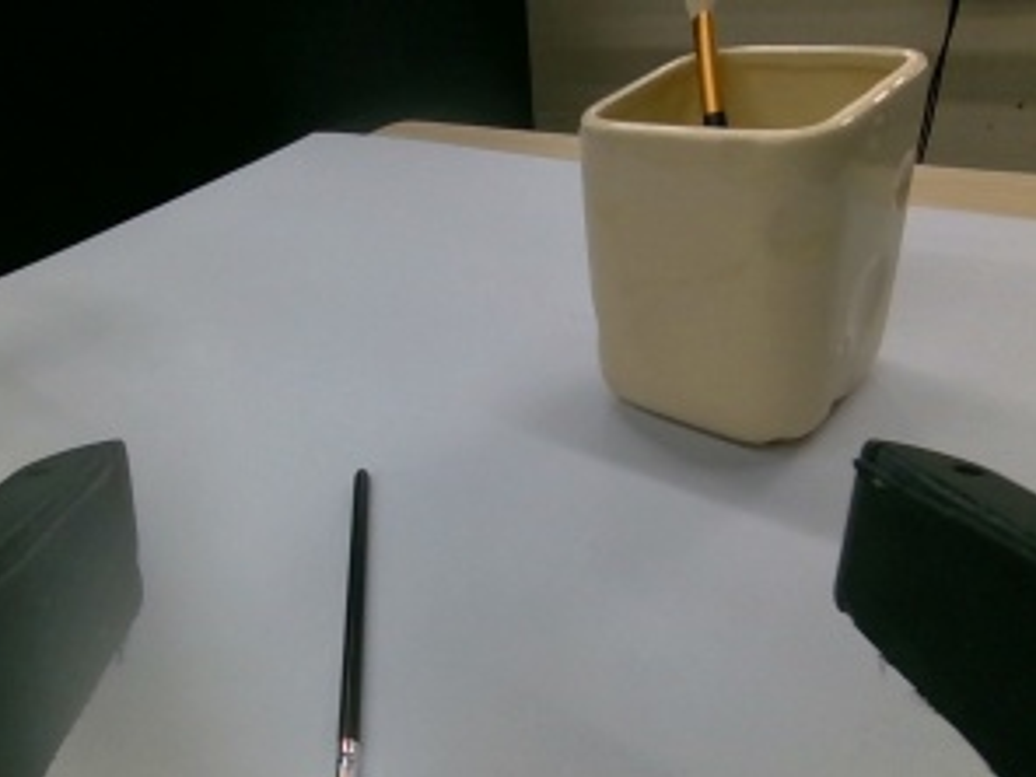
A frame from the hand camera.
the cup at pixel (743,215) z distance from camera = 20.8cm
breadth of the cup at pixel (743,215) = 9.4cm
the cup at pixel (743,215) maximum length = 13.6cm
